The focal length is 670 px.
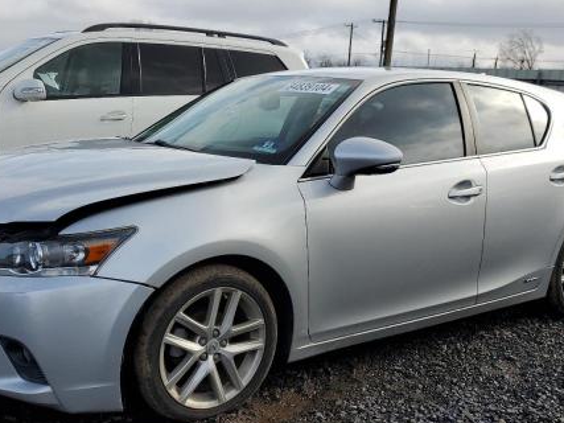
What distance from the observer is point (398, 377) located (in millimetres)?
3572

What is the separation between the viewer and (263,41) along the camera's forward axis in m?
7.40

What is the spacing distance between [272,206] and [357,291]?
654mm

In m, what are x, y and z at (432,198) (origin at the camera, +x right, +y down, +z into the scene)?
(0.79, -0.06, 3.54)

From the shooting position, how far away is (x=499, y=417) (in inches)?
127

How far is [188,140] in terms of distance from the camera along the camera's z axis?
3.71m

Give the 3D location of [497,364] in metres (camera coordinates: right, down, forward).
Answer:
(1.25, 0.89, 3.87)

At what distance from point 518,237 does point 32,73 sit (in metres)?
4.41

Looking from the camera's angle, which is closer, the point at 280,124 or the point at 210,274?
the point at 210,274

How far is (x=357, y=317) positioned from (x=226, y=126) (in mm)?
1277

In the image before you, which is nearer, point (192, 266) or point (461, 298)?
point (192, 266)

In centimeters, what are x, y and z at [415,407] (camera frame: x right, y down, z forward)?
(65, 96, 325)

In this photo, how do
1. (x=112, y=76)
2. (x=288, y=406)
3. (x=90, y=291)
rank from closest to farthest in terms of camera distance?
(x=90, y=291) → (x=288, y=406) → (x=112, y=76)

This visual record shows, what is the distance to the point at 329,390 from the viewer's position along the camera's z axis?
3.37m

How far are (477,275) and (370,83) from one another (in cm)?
125

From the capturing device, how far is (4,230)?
2606 mm

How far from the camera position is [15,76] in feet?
19.6

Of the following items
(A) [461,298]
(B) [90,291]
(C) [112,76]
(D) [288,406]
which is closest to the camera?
(B) [90,291]

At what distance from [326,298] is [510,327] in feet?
6.20

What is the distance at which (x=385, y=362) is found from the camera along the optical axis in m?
3.75

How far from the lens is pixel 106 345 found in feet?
8.28

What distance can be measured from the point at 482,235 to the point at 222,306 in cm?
167
